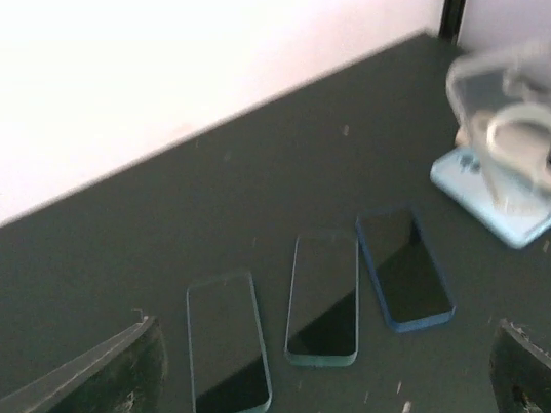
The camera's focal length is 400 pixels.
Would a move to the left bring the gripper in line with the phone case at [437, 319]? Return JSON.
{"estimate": false}
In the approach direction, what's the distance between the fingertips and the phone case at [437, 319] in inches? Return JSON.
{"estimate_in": 9.8}
